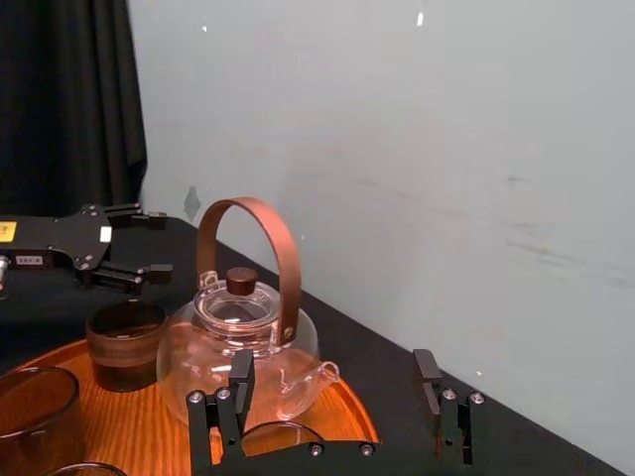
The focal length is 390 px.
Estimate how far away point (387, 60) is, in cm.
43.9
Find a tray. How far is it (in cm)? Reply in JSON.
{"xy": [133, 433], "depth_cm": 30.9}
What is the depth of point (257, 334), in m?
0.31
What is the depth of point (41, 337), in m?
0.42
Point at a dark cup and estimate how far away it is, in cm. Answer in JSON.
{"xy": [126, 357], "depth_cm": 33.6}
